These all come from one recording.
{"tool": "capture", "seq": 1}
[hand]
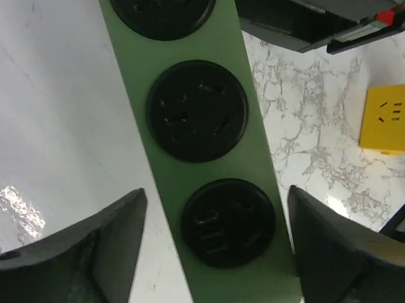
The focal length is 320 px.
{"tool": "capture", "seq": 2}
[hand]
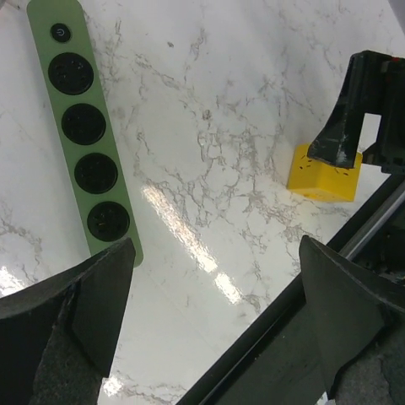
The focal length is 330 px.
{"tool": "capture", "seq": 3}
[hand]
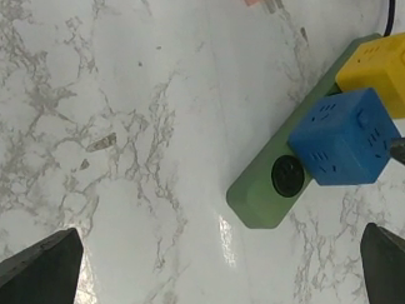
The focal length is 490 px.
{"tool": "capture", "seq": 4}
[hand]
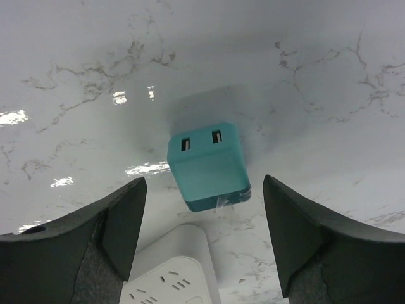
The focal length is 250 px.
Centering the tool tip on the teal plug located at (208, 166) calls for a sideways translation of 0.1 inches right.
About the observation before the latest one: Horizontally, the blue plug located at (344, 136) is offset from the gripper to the right.
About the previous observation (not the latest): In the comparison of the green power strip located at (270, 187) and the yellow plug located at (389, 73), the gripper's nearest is the green power strip.
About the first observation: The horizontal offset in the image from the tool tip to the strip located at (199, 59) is 0.2 inches left.
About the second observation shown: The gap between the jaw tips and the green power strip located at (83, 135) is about 8.0 inches.
